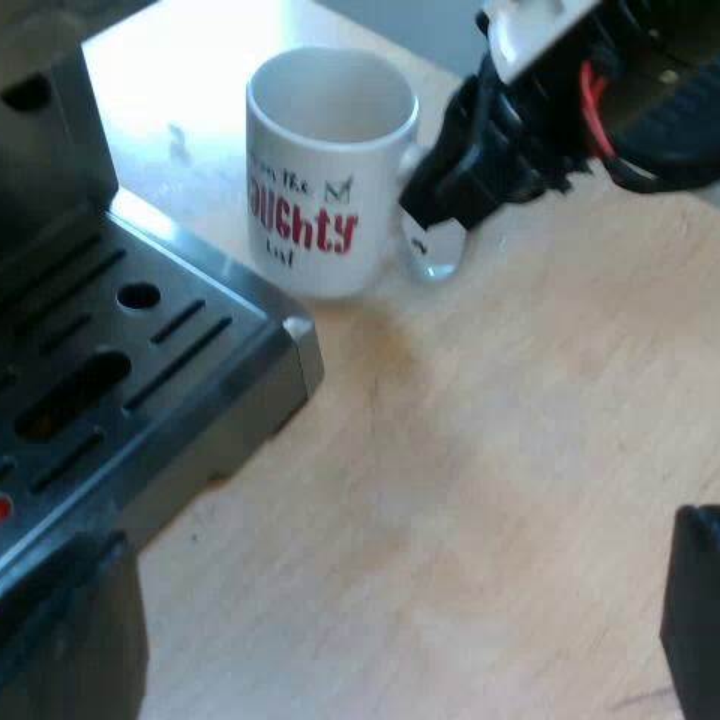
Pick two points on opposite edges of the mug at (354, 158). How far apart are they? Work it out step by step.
Real size: about 12.0 cm
Endpoints: (351, 50), (358, 291)
Size in pixels = sqrt((358 - 351)^2 + (291 - 50)^2) = 241 px
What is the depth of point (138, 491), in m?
0.36
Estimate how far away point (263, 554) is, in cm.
40.4
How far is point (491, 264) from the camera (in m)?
0.54
